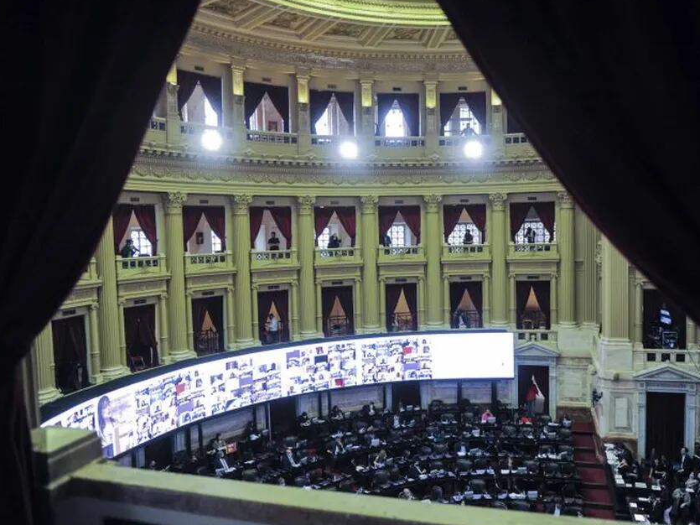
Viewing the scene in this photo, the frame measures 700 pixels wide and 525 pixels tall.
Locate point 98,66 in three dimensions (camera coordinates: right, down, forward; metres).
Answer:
(-1.32, -1.03, 3.12)

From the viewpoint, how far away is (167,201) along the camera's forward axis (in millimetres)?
17110

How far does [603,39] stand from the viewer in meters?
2.49

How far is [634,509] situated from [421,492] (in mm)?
4875

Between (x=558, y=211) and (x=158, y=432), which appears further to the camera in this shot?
(x=558, y=211)

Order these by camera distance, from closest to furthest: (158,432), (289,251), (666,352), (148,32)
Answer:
(148,32)
(158,432)
(666,352)
(289,251)

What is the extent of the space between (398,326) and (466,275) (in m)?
3.15

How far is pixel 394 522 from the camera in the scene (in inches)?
114

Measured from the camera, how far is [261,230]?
69.8 ft

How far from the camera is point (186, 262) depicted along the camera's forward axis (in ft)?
58.3

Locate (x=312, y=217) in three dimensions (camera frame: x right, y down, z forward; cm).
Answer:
(-131, -156, 2051)

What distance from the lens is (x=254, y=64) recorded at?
19.0 m

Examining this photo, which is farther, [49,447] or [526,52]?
[49,447]

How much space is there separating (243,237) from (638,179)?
56.5ft

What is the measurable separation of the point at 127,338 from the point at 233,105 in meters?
7.82

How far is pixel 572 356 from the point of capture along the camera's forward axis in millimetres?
20481

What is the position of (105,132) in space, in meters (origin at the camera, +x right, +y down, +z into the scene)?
(-1.28, -0.68, 3.10)

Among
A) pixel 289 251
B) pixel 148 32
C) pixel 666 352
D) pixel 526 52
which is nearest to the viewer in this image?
pixel 526 52

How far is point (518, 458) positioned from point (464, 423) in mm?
2691

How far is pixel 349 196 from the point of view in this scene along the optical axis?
20916 millimetres

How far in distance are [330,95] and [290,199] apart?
3986mm

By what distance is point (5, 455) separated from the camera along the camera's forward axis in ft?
10.3

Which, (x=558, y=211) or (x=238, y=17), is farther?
(x=558, y=211)
